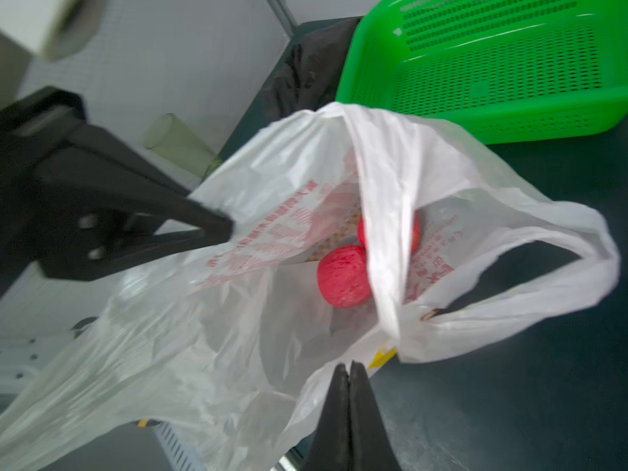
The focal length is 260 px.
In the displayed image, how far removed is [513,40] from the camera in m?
0.38

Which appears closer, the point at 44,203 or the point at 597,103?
the point at 44,203

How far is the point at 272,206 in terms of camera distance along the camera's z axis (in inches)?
6.47

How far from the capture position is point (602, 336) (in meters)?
0.22

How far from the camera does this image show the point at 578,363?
0.22m

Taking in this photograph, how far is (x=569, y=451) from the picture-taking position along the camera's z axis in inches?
8.22

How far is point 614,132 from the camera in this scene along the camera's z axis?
27.2 centimetres

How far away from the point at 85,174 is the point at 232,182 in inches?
2.43

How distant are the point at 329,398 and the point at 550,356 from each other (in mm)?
283

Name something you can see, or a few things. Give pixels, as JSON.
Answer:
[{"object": "apple", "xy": [343, 277]}]

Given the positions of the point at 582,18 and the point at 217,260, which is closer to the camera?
the point at 217,260

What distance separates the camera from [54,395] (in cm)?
17.3

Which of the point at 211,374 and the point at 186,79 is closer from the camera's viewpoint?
the point at 211,374

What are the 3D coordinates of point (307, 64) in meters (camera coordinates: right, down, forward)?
(-0.009, -0.268, 0.443)

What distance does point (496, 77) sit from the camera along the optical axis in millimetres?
369

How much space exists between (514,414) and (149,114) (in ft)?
2.56

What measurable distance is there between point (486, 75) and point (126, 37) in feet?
2.18

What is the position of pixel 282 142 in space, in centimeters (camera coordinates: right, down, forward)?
(-1.7, -4.9, 15.1)
